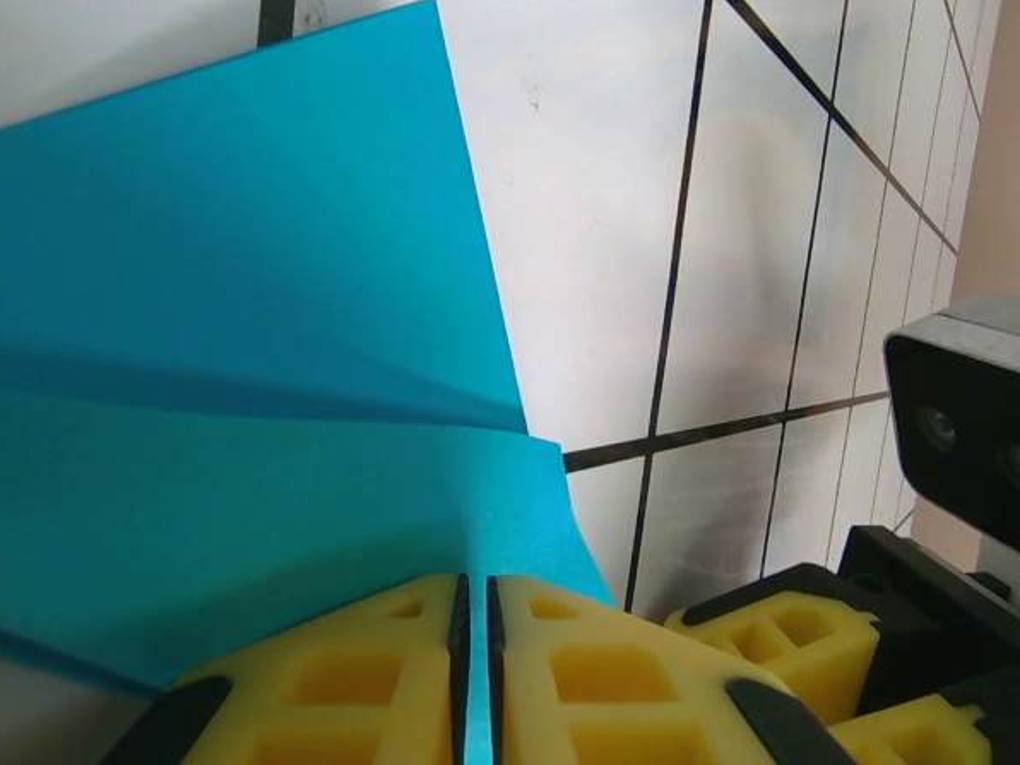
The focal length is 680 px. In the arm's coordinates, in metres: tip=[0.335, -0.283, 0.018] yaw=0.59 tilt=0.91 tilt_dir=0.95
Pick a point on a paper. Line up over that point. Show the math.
Paper: pixel (242, 235)
Going straight down, the gripper lands at: (468, 599)
Offset right in the picture ≈ -0.029 m
Offset up in the picture ≈ 0.051 m
Picture right, in the arm's axes = (cos(yaw), sin(yaw)) = (cos(0.59), sin(0.59)) = (0.831, 0.556)
Picture up, in the arm's axes = (-sin(yaw), cos(yaw)) = (-0.556, 0.831)
Move = offset right * picture right + offset up * picture up = -0.029 * (0.831, 0.556) + 0.051 * (-0.556, 0.831) = (-0.052, 0.026) m
New position = tip + move = (0.335, -0.283) + (-0.052, 0.026) = (0.283, -0.257) m
Distance to move = sqrt((-0.052)^2 + 0.026^2) = 0.058 m
Already lined up (within 0.02 m)? 0.058 >= 0.02, so no
